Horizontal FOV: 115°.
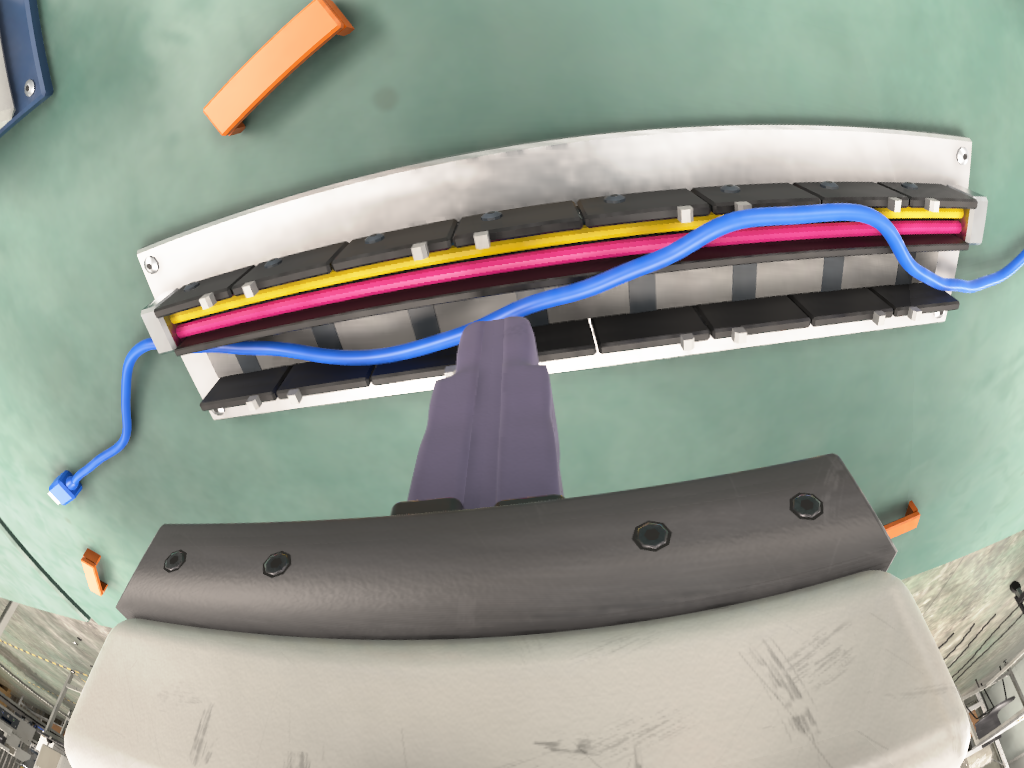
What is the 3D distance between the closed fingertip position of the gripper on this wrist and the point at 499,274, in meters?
0.03

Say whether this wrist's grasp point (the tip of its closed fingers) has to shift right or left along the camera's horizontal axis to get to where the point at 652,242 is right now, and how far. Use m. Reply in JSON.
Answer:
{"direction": "right", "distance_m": 0.048}

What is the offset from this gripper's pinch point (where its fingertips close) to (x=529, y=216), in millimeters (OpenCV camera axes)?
(9, -41, 0)

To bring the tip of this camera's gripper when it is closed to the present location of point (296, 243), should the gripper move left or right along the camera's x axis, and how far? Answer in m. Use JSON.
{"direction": "left", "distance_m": 0.076}

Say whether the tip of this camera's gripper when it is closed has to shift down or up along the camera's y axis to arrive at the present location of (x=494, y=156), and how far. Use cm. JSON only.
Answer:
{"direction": "up", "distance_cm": 6.4}

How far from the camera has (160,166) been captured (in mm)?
158

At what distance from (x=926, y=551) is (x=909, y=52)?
361 mm

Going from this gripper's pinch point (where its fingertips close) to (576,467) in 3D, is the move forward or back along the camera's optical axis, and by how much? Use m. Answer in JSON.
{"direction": "forward", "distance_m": 0.088}

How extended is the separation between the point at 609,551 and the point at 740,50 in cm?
17.1

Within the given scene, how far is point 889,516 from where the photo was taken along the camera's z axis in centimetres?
27.0

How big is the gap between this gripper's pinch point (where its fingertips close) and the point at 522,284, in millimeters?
22

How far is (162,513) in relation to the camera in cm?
27.2

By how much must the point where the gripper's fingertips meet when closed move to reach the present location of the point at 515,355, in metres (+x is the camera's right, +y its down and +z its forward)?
(0.004, 0.004, -0.026)

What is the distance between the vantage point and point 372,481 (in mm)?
247

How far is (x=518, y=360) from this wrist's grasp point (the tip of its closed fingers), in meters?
0.03

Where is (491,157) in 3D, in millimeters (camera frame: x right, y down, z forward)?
(-7, -74, 156)

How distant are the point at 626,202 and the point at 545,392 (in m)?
0.08

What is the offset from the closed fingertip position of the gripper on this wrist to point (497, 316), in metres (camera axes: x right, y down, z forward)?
(-0.001, -0.011, 0.011)

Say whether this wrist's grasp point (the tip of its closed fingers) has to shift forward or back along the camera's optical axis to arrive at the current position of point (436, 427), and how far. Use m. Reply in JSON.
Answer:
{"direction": "back", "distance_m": 0.046}

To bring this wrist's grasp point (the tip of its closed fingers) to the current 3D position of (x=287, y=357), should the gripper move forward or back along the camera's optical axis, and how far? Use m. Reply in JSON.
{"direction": "forward", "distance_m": 0.041}
